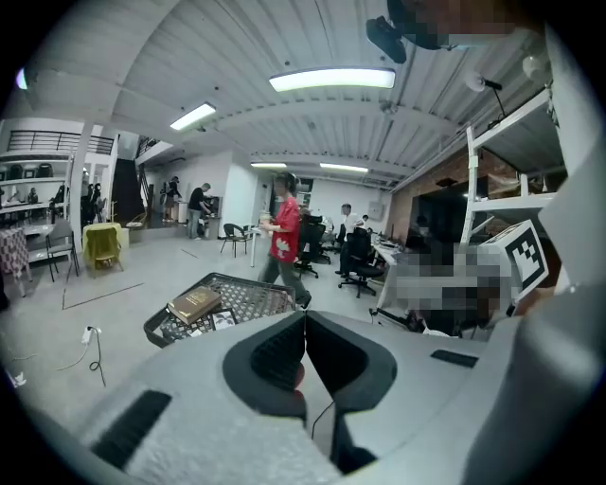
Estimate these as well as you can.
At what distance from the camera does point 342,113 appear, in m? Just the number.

1.6

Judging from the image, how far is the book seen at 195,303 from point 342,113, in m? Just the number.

2.6

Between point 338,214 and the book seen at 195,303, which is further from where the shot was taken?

point 338,214

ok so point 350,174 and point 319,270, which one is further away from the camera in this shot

point 350,174

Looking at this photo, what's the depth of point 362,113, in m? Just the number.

1.5

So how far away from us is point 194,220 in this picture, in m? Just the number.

3.4

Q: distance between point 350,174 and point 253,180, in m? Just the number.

3.4

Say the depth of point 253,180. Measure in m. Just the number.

4.8

